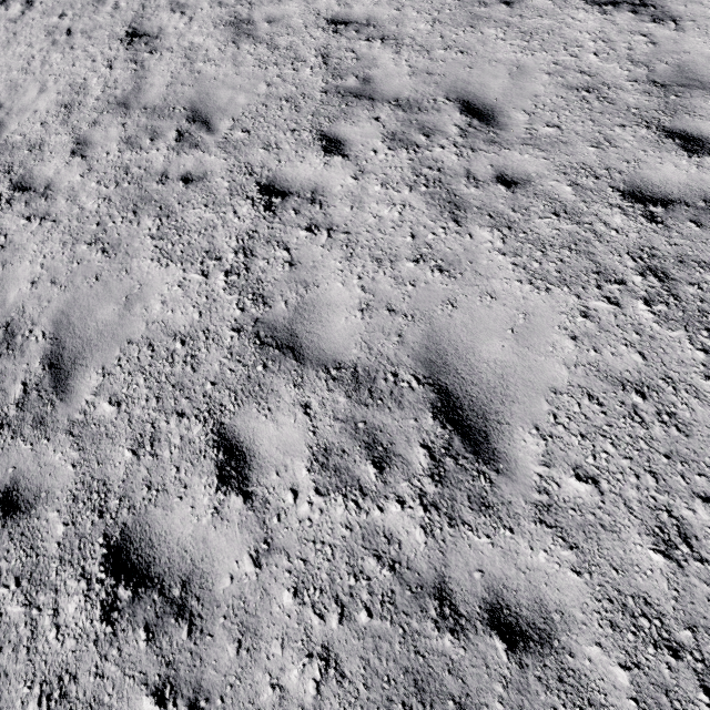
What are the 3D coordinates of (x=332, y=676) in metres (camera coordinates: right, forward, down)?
(-0.14, 2.26, 2.04)

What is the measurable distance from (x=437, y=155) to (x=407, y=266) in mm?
1761

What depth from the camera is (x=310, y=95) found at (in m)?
5.36

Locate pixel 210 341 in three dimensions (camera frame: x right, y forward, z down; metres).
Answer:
(-1.47, 3.61, -0.14)

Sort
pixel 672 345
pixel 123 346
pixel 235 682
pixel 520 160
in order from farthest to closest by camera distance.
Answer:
pixel 520 160
pixel 123 346
pixel 672 345
pixel 235 682

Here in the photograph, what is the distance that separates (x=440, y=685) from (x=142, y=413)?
3.16m

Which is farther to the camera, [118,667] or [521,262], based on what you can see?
[521,262]

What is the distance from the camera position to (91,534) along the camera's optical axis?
114 inches

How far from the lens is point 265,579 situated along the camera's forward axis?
2.57 metres

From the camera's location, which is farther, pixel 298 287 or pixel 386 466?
pixel 298 287

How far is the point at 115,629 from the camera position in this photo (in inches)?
100

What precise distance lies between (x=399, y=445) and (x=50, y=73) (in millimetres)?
9605

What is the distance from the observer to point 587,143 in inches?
163

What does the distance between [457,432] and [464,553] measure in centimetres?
85

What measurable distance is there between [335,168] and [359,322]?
2342 millimetres

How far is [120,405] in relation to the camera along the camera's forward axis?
3424mm

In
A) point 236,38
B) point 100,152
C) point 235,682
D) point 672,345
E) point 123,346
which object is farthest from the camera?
point 236,38

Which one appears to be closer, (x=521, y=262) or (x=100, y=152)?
(x=521, y=262)

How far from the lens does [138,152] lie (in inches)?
209

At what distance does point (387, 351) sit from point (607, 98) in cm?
444

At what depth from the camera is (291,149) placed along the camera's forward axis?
483 centimetres

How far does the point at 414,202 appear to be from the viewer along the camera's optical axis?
4.06 metres

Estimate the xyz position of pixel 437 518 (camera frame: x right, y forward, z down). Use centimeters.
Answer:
(61, 261, 120)
